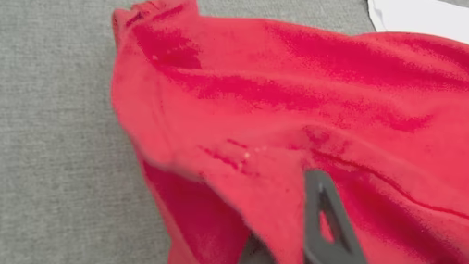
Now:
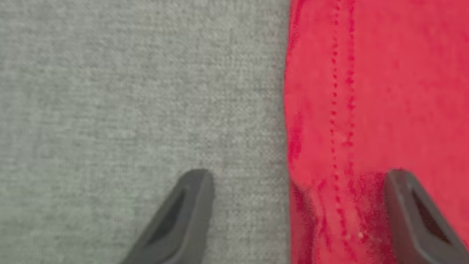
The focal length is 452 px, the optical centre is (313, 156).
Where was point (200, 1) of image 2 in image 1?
out of view
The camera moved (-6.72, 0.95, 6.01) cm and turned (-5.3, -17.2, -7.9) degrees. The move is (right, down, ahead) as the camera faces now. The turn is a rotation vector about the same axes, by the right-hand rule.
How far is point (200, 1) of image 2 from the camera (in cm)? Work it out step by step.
In image 1: out of view, so can't triangulate
Depth ~ 11.9 cm
